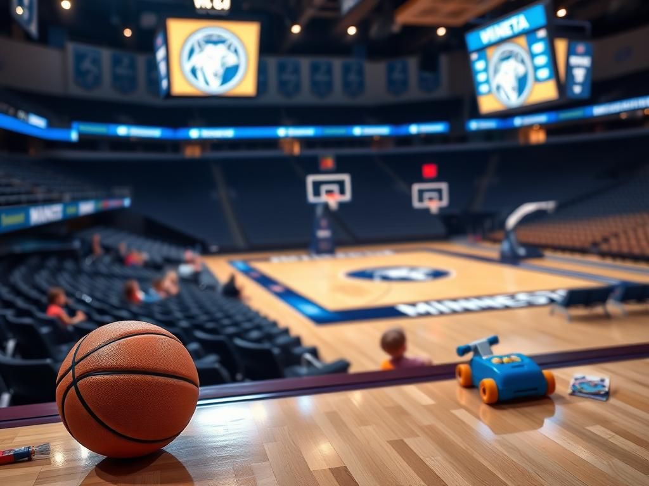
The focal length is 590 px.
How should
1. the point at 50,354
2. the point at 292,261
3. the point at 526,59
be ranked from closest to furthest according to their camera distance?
the point at 50,354, the point at 526,59, the point at 292,261

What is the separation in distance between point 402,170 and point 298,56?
7.28 meters

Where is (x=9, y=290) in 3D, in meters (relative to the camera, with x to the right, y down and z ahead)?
(-4.62, 0.70, 8.57)

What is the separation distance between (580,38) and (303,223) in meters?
14.8

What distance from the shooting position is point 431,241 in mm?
24781

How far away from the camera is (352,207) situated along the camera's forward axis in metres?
26.0

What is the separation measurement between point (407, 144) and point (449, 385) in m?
24.2

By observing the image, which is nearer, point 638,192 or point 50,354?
point 50,354

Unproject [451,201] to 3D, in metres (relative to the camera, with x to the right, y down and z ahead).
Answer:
(5.80, -1.89, 26.72)

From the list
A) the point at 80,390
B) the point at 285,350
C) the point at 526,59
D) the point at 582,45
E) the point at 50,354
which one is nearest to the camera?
the point at 80,390

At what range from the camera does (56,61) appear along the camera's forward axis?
69.1 feet

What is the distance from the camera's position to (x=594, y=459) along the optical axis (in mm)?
2713

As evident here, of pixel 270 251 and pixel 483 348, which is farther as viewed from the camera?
pixel 270 251

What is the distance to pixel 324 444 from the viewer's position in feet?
9.62

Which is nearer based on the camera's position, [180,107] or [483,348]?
[483,348]

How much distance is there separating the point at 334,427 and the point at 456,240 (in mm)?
22386

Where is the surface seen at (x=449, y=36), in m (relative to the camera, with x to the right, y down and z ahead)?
(4.26, -7.04, 19.91)

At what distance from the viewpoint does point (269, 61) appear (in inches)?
979

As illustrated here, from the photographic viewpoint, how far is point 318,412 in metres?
3.36

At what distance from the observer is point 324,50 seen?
2697cm

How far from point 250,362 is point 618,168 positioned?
897 inches

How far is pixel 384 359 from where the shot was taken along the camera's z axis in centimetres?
769

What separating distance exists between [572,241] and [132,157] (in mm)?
17119
